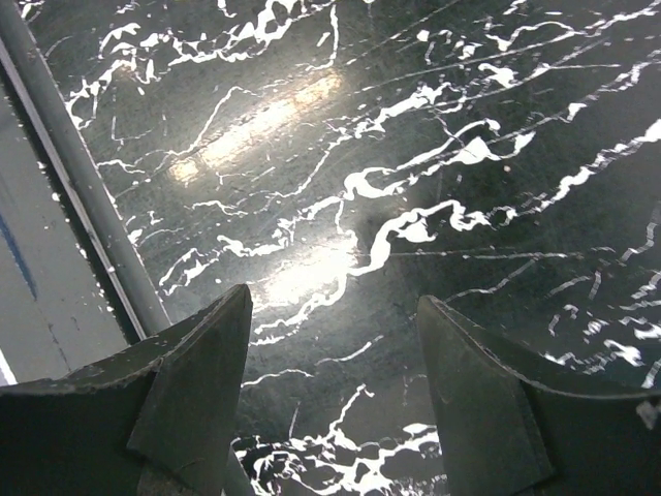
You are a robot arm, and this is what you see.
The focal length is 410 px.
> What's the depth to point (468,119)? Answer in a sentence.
The estimated depth of point (468,119) from the camera is 0.254 metres.
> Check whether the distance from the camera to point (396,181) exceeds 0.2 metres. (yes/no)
Yes.
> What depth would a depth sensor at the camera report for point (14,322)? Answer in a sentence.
The depth of point (14,322) is 0.340 metres.
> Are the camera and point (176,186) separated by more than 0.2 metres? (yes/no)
Yes.
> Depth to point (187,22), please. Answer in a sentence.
Measured from the camera, point (187,22) is 0.284 metres away.
